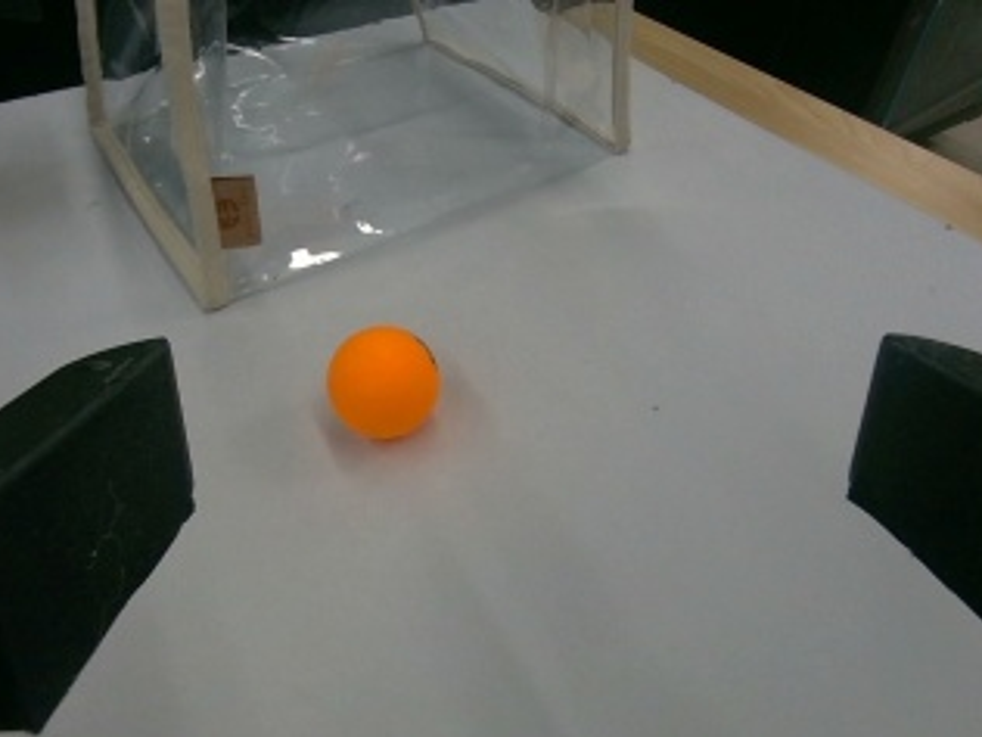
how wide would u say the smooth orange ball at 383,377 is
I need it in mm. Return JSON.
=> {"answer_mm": 39}
